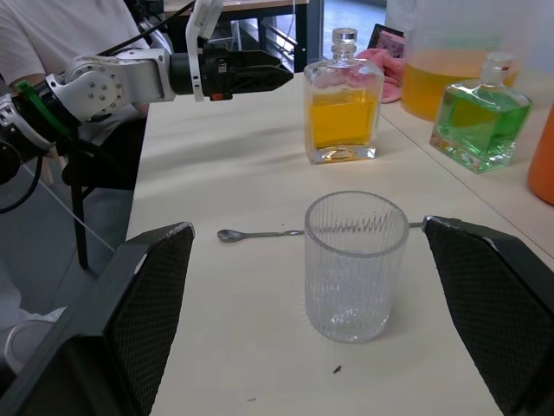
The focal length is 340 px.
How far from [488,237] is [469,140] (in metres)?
0.41

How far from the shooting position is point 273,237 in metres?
0.35

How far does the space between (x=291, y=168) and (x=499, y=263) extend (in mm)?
390

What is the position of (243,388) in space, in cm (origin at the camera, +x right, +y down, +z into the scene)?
(-2.3, 12.7, 23.2)

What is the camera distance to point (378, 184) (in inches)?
16.45

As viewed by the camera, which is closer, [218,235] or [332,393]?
[332,393]

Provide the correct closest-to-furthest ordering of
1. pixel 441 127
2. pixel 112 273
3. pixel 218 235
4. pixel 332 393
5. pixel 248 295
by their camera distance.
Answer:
pixel 112 273
pixel 332 393
pixel 248 295
pixel 218 235
pixel 441 127

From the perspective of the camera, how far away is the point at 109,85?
361 millimetres

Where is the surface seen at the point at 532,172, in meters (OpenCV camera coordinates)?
(0.289, -0.037, 0.376)

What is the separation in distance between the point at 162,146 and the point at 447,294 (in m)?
0.49

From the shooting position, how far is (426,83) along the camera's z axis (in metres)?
0.51

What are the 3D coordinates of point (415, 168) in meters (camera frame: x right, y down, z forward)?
(0.182, -0.048, 0.444)

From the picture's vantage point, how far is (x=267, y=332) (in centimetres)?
26.6

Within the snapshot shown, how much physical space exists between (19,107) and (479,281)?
17.23 inches

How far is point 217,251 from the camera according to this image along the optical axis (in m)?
0.34

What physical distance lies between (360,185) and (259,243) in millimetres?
154

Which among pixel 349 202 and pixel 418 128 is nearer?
pixel 349 202

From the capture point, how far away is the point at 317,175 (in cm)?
43.9

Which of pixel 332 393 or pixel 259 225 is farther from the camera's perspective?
pixel 259 225

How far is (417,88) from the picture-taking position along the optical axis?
20.64 inches

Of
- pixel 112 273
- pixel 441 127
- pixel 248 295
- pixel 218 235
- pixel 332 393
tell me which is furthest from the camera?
pixel 441 127

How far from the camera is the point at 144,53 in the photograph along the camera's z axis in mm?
384

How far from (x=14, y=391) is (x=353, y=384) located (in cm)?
22.7
